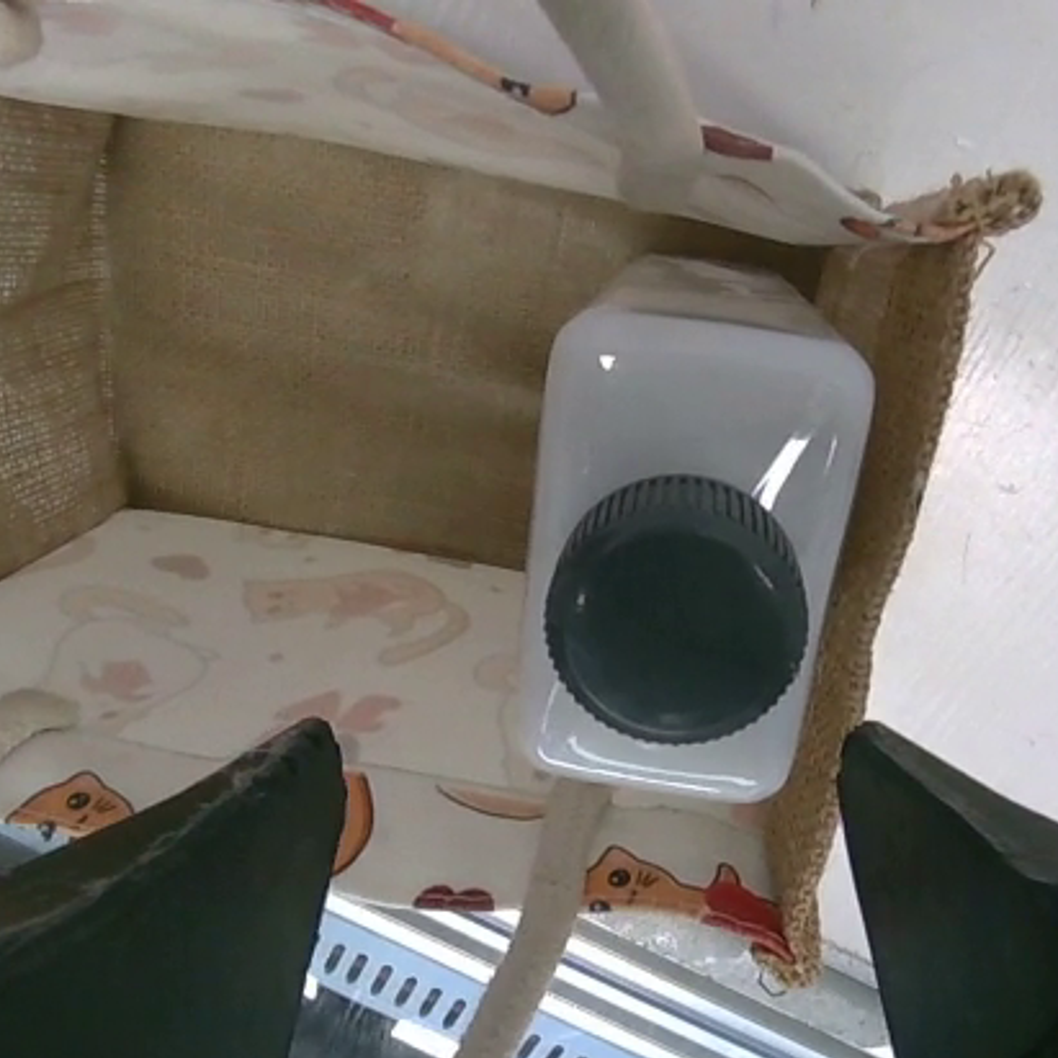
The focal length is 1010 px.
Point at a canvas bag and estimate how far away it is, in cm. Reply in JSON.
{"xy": [68, 323], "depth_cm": 27.7}
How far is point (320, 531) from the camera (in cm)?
32.3
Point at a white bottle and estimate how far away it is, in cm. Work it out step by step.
Pixel: (709, 405)
Opposite edges: (536, 502), (837, 554)
Apparent span = √((837 - 536)² + (554 - 502)²) = 305 px
Real span ≈ 4.4 cm
Distance from the camera = focal length × real span / apparent span = 1010 × 4.4 / 305 = 14.6 cm
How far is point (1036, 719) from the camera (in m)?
0.325
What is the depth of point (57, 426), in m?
0.273
